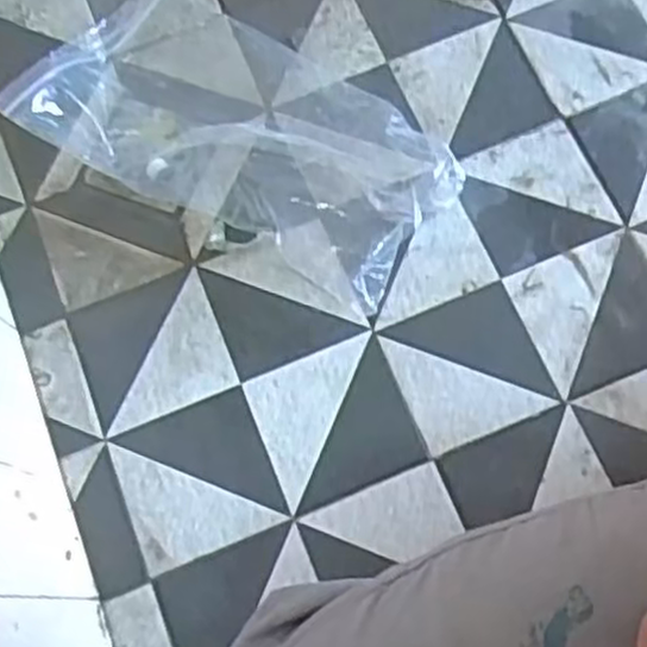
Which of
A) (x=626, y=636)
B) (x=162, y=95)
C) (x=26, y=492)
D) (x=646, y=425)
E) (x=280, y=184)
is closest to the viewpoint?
(x=626, y=636)

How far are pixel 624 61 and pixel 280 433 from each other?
49.8cm

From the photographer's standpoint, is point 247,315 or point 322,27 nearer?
point 247,315

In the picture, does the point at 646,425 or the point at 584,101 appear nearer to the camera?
the point at 646,425

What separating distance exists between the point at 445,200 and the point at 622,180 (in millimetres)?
168

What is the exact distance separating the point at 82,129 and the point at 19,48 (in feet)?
0.455

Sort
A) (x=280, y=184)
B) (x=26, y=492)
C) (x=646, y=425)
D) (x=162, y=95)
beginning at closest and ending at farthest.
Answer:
(x=26, y=492), (x=646, y=425), (x=280, y=184), (x=162, y=95)

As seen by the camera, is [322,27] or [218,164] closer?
[218,164]

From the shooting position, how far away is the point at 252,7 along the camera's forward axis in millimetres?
910

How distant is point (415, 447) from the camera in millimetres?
741

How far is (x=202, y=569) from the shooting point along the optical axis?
0.715 metres

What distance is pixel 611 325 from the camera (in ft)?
2.493

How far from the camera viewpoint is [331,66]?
2.865ft

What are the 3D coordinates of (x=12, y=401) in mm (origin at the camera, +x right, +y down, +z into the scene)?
(-256, 64, 731)

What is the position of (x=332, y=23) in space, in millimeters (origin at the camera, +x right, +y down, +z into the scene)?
(9, -308, 897)

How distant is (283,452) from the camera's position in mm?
749

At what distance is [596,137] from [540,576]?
22.28 inches

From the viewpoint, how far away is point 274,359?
0.779 metres

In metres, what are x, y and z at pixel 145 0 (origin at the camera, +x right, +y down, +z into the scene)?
(-0.186, -0.338, 0.925)

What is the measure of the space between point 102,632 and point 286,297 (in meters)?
0.318

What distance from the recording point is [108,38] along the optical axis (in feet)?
2.978

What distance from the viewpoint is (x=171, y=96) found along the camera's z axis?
88.9 centimetres

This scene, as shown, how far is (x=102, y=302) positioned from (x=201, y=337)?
0.102 metres
